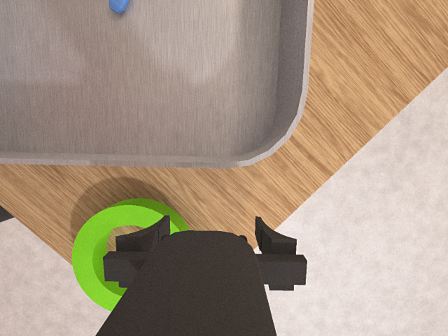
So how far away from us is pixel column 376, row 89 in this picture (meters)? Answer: around 0.198 metres
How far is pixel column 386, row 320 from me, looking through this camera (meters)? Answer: around 1.112 metres
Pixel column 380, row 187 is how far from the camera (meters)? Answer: around 1.020 metres
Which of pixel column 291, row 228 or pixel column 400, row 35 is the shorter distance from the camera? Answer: pixel column 400, row 35
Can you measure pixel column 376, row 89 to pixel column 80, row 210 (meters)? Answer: around 0.330 metres
